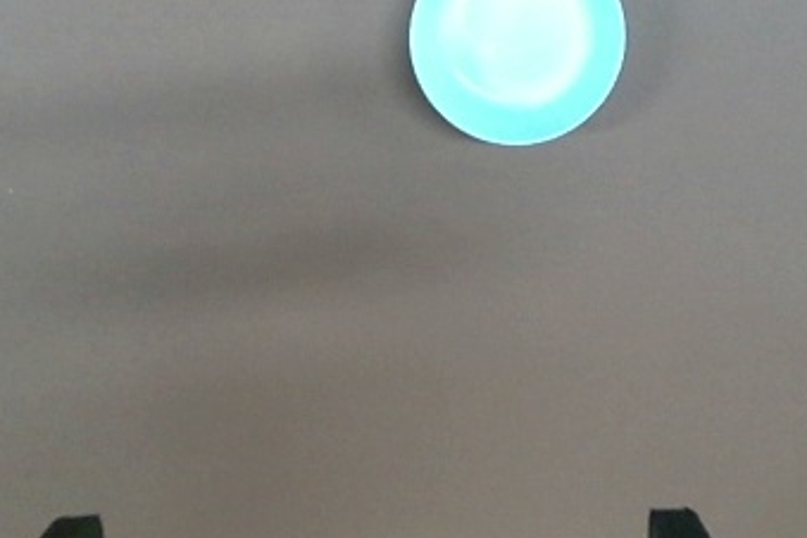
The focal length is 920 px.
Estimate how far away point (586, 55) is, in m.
0.545
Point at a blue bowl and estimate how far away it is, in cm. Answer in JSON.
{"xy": [515, 15], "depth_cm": 54.7}
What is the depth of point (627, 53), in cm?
55.4
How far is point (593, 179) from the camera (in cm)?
57.6
